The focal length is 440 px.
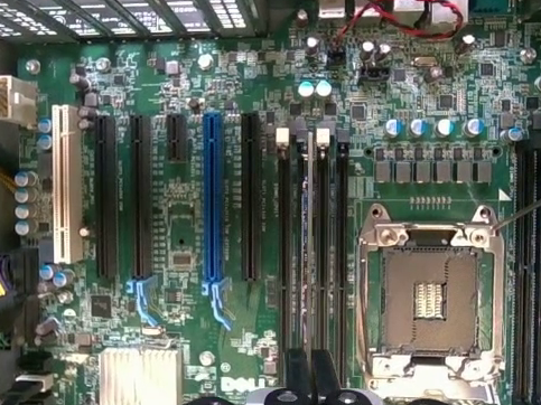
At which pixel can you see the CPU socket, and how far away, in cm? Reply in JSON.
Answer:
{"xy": [430, 298], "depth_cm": 23.6}

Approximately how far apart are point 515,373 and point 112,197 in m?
0.239

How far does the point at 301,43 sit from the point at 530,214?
0.150 meters

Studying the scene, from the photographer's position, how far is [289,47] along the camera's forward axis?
239mm

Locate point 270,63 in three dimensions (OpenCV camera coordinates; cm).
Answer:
(0.0, -7.6, 24.0)

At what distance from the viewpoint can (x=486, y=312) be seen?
234 millimetres

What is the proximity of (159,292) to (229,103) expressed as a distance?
0.113m

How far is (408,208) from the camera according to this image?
0.776ft

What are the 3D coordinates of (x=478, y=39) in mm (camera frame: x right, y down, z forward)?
(110, -86, 230)

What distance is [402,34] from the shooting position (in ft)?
0.764

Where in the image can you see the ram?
[309,247]

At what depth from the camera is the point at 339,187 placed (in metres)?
0.235

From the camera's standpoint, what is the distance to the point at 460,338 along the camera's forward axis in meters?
0.235

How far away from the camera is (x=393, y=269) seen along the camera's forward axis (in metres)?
0.237

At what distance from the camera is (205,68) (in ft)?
0.796

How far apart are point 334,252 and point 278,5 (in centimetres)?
13.7
